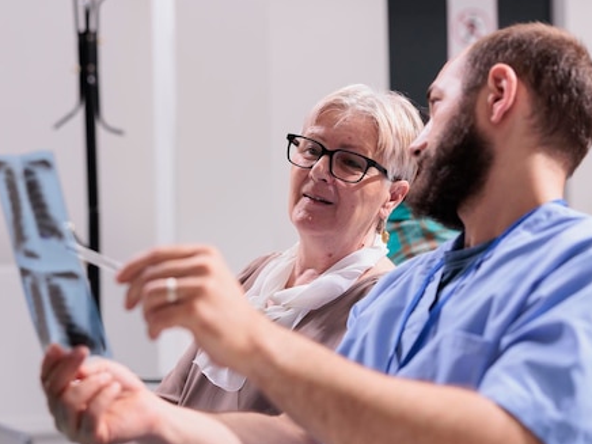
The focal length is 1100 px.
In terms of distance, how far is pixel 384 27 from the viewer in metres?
4.98

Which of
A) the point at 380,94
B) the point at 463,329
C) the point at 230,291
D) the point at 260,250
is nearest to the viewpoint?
the point at 230,291

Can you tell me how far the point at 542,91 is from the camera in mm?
1257

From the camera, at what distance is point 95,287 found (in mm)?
3846

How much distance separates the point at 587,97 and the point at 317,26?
12.2 ft

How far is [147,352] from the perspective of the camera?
15.7 ft

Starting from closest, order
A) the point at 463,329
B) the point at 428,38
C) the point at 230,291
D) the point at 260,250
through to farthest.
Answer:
the point at 230,291 < the point at 463,329 < the point at 260,250 < the point at 428,38

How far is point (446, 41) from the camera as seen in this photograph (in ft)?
17.0

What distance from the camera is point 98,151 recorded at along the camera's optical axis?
4733 millimetres

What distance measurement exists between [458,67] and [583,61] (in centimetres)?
15

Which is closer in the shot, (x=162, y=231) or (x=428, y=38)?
(x=162, y=231)

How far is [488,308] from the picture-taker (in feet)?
3.90

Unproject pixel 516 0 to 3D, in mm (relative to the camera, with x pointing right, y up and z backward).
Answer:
(1057, 1061, -5324)

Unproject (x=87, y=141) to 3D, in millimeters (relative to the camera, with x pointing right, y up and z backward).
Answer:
(-748, 288, -3927)

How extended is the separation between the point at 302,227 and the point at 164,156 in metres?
2.38

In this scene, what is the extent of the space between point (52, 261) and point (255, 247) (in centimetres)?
283

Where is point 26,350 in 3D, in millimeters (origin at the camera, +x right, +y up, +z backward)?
(-1123, -537, -4542)

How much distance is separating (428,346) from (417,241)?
70.7 inches

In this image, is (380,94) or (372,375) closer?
(372,375)

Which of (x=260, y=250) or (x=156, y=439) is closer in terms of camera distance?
(x=156, y=439)

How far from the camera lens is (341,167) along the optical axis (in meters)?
1.88

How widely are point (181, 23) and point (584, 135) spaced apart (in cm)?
269

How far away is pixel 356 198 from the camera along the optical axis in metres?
1.87
